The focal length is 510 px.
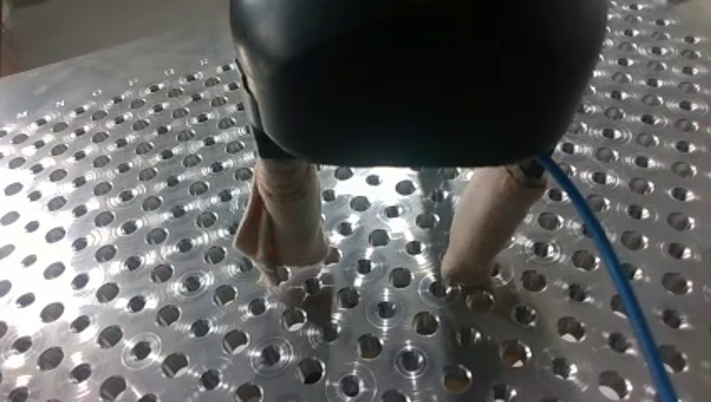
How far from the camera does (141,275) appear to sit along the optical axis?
0.19 metres

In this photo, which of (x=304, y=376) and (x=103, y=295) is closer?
(x=304, y=376)

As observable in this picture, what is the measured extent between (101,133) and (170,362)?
142 millimetres

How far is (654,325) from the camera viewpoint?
157 millimetres

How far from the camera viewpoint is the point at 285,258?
15.8 cm

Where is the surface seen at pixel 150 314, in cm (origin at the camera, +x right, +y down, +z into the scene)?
(-7.5, 3.4, 18.1)

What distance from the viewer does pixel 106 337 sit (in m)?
0.18

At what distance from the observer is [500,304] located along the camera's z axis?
0.551 ft

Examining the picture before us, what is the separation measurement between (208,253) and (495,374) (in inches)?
4.45

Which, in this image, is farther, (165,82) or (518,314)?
(165,82)

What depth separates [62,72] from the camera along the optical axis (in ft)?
0.98

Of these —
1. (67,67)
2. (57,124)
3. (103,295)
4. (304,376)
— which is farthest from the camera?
(67,67)

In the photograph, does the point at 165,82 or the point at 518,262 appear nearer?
the point at 518,262

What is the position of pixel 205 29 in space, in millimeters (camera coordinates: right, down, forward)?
(-96, -116, 316)

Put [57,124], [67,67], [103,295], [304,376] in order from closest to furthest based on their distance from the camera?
[304,376] < [103,295] < [57,124] < [67,67]

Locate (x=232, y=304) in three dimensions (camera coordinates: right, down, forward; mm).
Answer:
(-46, 31, 180)

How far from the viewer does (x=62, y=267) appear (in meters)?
0.20

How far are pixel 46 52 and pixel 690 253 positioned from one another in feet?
6.35

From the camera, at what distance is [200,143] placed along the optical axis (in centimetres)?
24.3

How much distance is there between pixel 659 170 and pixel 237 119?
0.19 m

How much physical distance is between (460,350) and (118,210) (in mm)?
153

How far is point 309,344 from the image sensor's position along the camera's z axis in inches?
6.53
